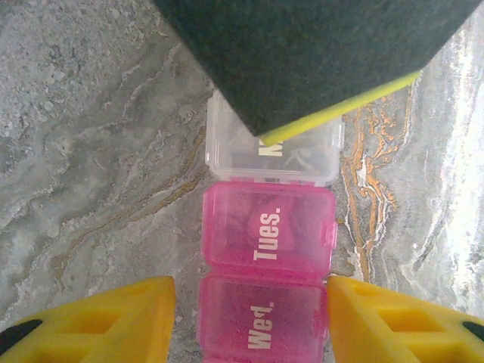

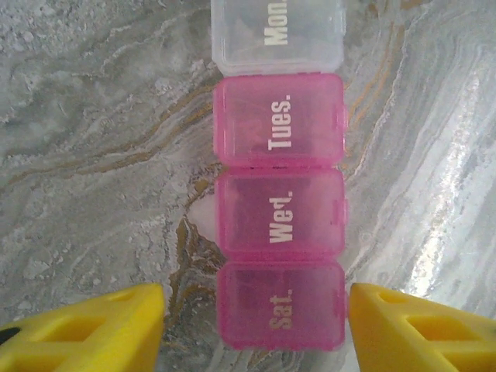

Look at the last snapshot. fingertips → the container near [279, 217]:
2.7 centimetres.
